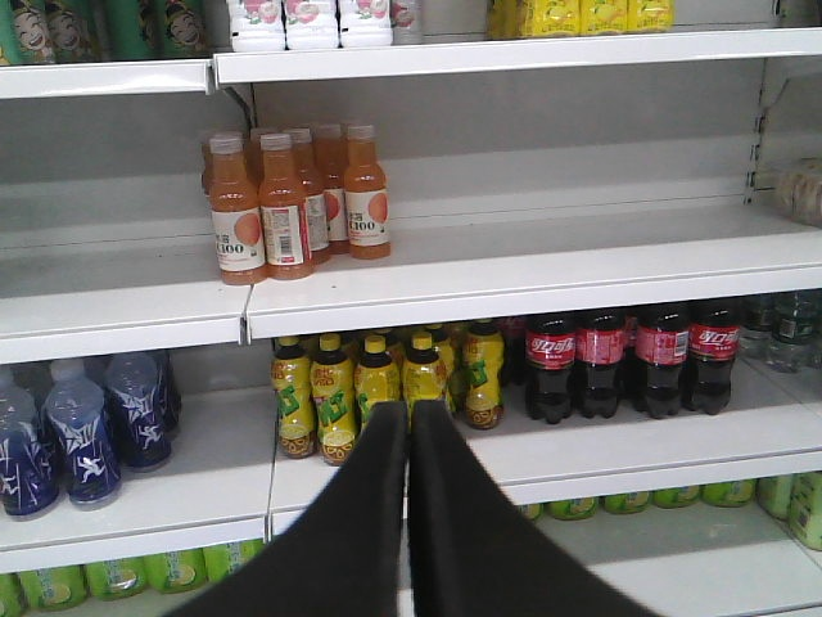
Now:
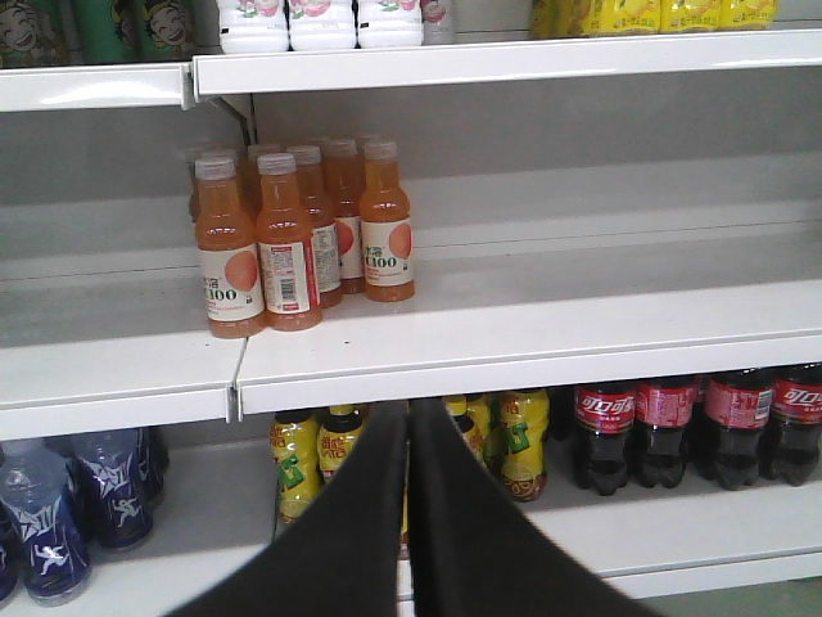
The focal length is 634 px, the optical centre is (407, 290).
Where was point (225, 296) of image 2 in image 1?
[234, 249]
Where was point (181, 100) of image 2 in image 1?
[205, 88]
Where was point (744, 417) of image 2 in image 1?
[664, 354]
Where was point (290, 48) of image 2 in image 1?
[287, 47]
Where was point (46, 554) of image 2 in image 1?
[87, 465]
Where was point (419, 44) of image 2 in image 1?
[390, 44]
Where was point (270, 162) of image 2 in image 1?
[270, 140]
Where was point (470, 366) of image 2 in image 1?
[432, 301]
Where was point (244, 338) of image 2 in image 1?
[250, 285]
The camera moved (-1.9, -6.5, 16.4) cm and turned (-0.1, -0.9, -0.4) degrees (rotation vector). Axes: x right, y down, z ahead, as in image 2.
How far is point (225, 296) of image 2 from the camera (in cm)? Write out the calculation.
Same point in image 1: (234, 249)
Lens distortion: small
Corrected for the turn = (234, 249) rotated by (0.1, 0.9, 0.4) degrees = (245, 247)
Shift in y = 247 − 296 = -49 px
Pixels from centre = 247 − 290 = -43 px
Depth = (focal length × move down − pixels from centre × move ahead) ÷ shift = (634 × (-6.5) − (-43) × 16.4) ÷ (-49) = (-4121 − (-705.2)) ÷ (-49) = -3415.8 ÷ (-49) = 69.7 cm
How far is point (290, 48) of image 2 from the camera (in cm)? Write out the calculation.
Same point in image 1: (287, 47)
Lens distortion: small
Corrected for the turn = (287, 47) rotated by (0.1, 0.9, 0.4) degrees = (299, 46)
Shift in x = 299 − 290 = 9 px, too small to triangulate
Depth by eye ≈ 61.9 cm
